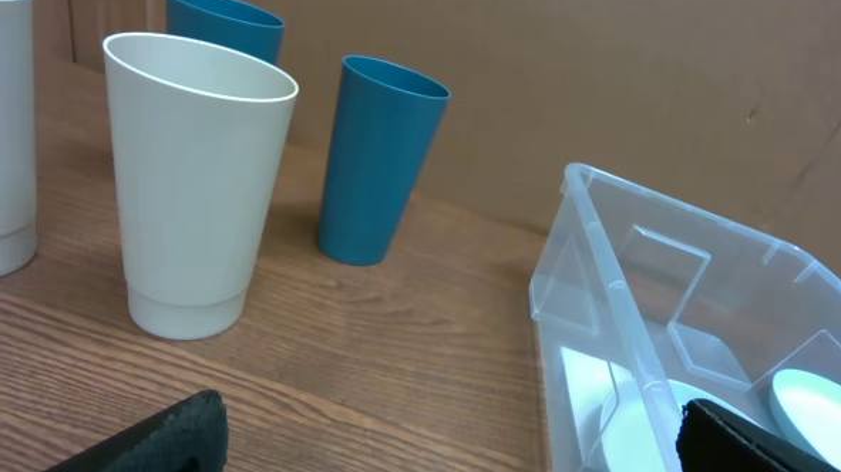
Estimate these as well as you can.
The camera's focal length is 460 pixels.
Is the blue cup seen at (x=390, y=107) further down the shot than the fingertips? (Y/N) N
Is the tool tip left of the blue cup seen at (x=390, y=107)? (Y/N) N
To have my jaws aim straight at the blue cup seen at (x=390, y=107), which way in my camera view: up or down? up
